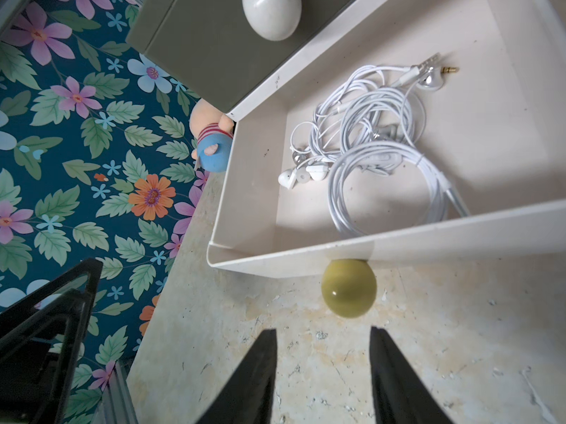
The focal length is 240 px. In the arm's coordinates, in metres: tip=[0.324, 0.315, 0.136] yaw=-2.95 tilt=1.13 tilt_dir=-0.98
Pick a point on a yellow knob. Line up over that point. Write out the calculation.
Yellow knob: at (348, 288)
Spot straight below the gripper: (422, 348)
Error right in the image ≈ 0.007 m (as if seen from straight overhead; perspective puts the point's pixel left of the landing spot)
Error up in the image ≈ 0.021 m
Image right, in the arm's axes = (cos(yaw), sin(yaw)) = (cos(-2.95), sin(-2.95)) = (-0.982, -0.190)
Image up, in the arm's axes = (-sin(yaw), cos(yaw)) = (0.190, -0.982)
Move = error right × image right + error up × image up = 0.007 × (-0.982, -0.190) + 0.021 × (0.190, -0.982) = (-0.003, -0.022) m
Target = tip + move = (0.324, 0.315) + (-0.003, -0.022) = (0.321, 0.293) m
Distance to move = √((-0.003)² + (-0.022)²) = 0.022 m
Lined up before the move (within 0.02 m)? 0.022 ≥ 0.02, so no
